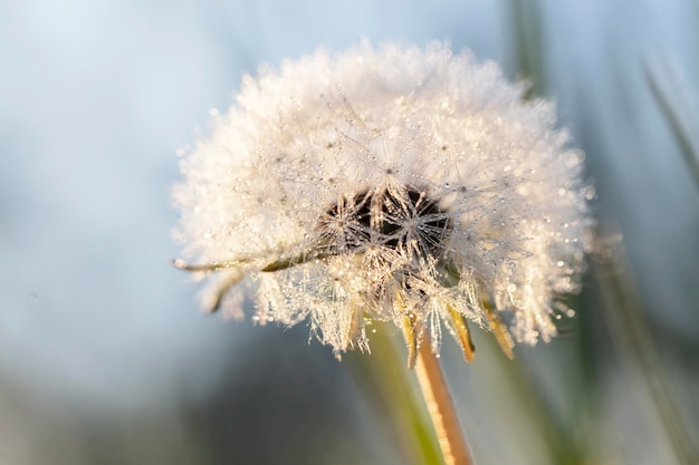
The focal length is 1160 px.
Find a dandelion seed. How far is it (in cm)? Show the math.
Location: (385, 201)
Edge pixels: (178, 187), (586, 214)
Apparent size = sqrt((586 - 178)**2 + (214 - 187)**2) = 409 px
Actual size ~ 4.0 cm
Distance = focal length * actual size / apparent size = 1160 * 4.0 / 409 = 11.3 cm
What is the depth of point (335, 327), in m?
0.109
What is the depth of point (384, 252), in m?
0.107
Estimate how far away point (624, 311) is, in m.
0.105
